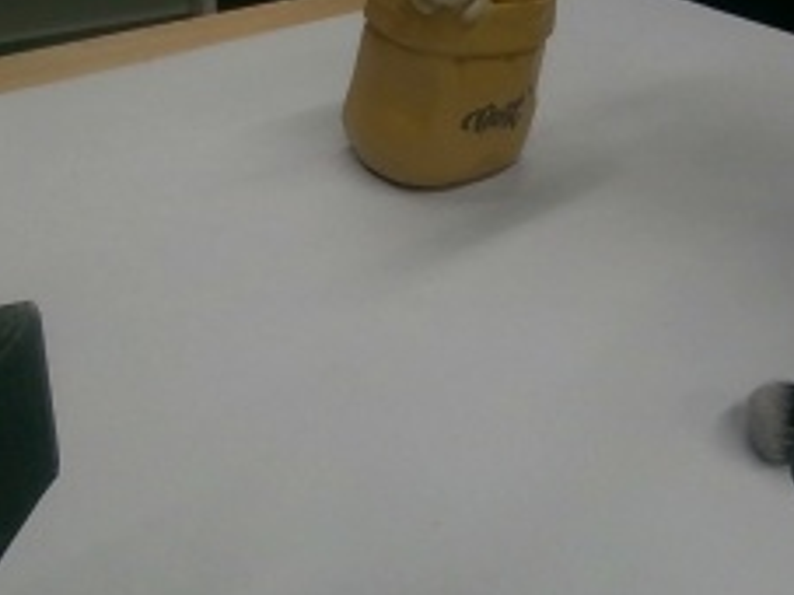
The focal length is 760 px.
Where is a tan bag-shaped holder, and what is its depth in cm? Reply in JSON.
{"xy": [442, 92], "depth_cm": 29.5}
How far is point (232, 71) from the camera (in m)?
0.416
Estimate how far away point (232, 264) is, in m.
0.277
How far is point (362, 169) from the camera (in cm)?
33.8
